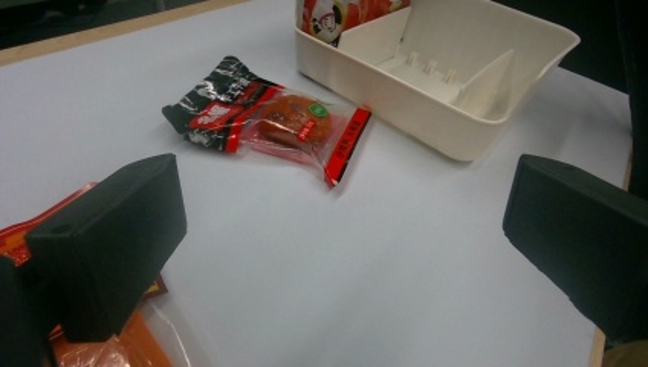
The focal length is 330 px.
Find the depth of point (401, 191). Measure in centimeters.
26.2 centimetres
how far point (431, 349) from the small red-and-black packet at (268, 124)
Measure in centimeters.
19.2 centimetres
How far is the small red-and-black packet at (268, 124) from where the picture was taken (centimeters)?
26.4 centimetres
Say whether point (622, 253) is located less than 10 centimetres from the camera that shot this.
yes
